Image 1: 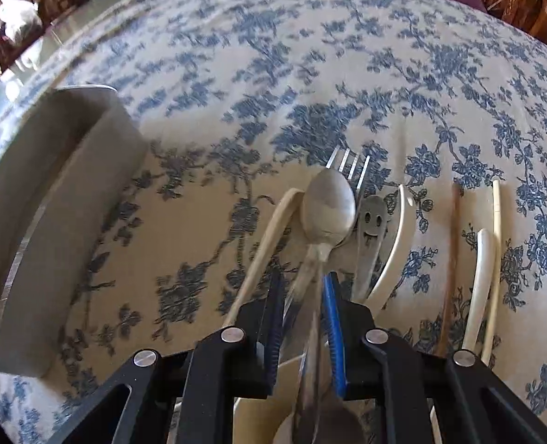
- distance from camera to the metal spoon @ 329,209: 15.5 cm
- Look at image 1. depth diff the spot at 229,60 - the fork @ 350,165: 7.0 cm
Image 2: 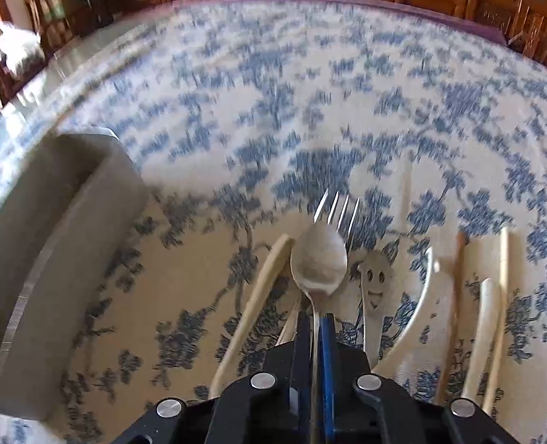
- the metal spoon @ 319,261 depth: 15.5 cm
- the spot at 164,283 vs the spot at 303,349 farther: The spot at 164,283
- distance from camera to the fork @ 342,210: 18.8 cm
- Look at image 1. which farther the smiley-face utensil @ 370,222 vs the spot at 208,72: The spot at 208,72
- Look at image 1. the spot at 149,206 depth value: 17.8 cm
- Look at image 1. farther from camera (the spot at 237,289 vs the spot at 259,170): The spot at 259,170
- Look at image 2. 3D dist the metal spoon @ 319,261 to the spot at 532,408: 15.7 cm
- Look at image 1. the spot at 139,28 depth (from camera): 32.8 cm
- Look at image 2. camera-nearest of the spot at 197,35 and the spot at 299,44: The spot at 299,44
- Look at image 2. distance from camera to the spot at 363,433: 5.8 cm
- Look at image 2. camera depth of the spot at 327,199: 19.4 cm
